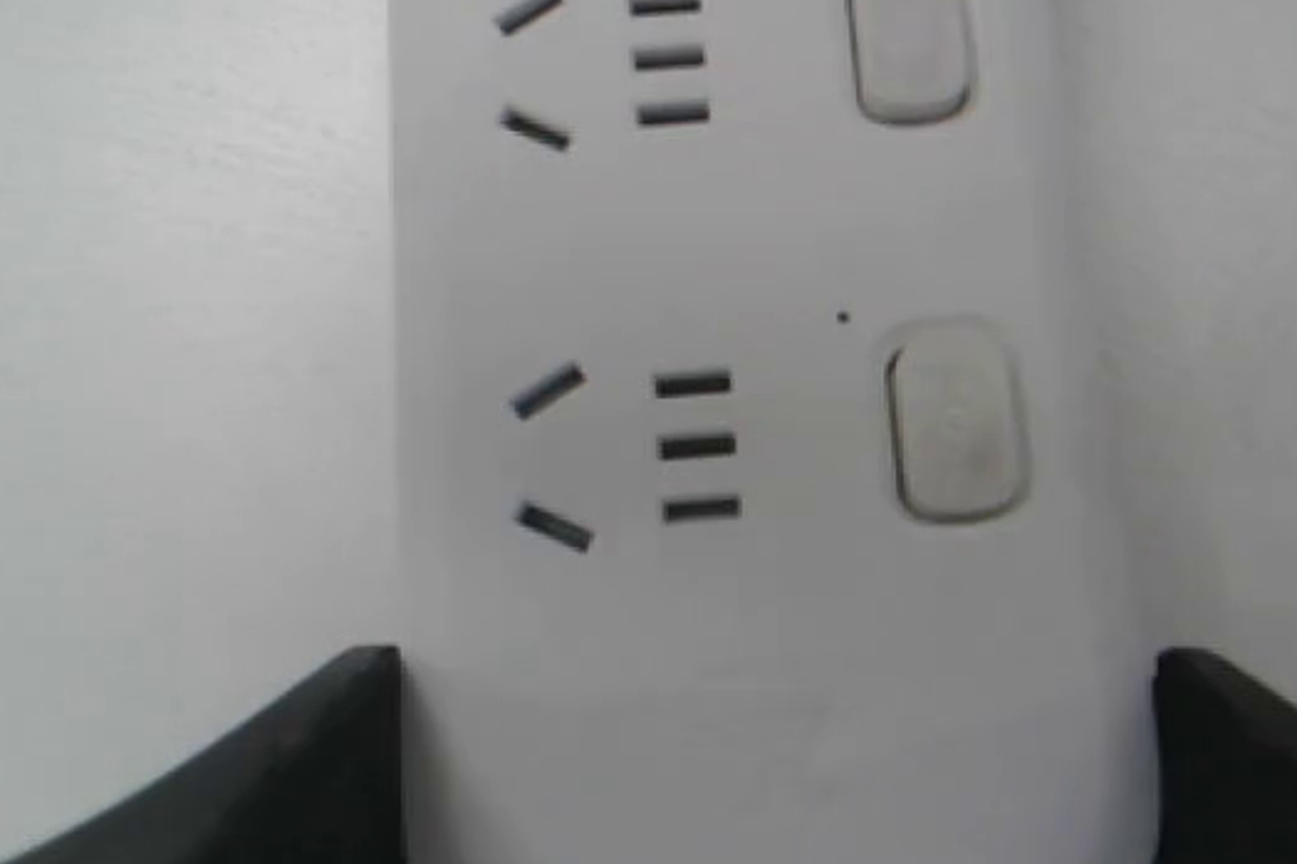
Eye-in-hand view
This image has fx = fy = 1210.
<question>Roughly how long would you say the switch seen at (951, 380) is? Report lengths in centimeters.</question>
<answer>Roughly 2 centimeters.</answer>
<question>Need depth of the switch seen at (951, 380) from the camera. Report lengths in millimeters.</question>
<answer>Roughly 112 millimeters.</answer>
